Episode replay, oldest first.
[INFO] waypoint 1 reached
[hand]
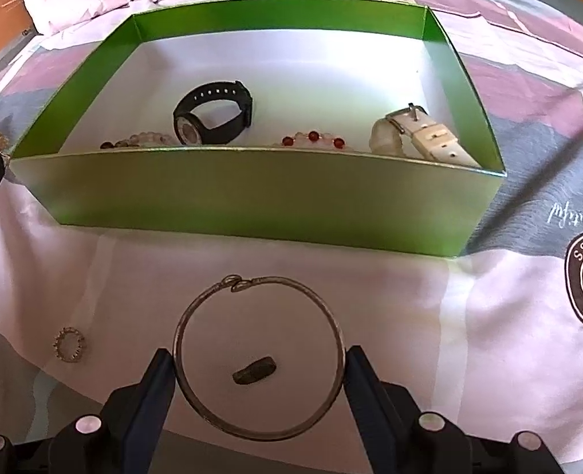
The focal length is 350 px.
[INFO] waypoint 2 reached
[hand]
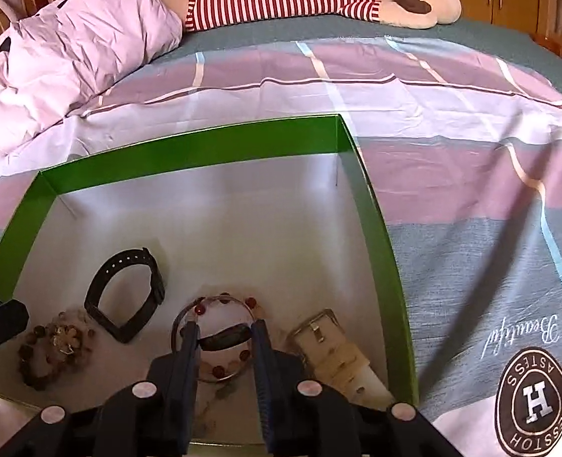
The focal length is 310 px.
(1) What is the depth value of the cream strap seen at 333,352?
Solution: 12.5 centimeters
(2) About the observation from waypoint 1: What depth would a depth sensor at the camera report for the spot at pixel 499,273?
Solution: 18.2 centimeters
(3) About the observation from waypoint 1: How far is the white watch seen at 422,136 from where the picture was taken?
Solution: 16.4 centimeters
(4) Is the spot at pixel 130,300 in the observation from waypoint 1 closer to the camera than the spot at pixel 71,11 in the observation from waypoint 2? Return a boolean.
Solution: True
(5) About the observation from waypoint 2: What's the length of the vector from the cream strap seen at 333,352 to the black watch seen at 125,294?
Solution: 17.3 centimeters
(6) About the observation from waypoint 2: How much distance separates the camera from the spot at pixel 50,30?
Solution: 41.7 centimeters
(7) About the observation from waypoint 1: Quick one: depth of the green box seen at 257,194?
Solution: 17.1 centimeters
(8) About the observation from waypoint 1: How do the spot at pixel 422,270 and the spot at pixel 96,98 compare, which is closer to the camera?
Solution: The spot at pixel 422,270
